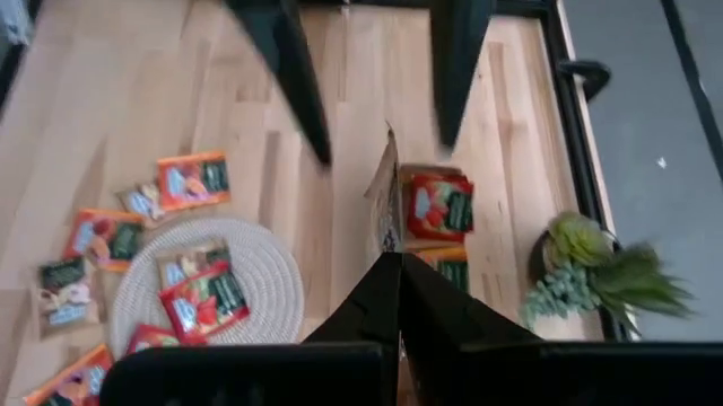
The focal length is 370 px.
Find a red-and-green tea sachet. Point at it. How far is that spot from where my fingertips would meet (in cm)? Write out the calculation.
Where the fingertips would meet: pixel (403, 265), depth: about 10.9 cm
Red-and-green tea sachet: pixel (205, 302), depth: about 37.8 cm
Forward = object depth - fingertip depth = 37.8 - 10.9 = 26.9 cm
Right of the fingertips: about -18.0 cm
Down from the fingertips: about 8.5 cm
Straight-line distance = sqrt(forward^2 + right^2 + down^2) = sqrt(26.9^2 + (-18.0)^2 + 8.5^2) = 33.5 cm
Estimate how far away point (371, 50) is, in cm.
52.5
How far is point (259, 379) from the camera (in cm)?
3.5
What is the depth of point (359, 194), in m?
0.45
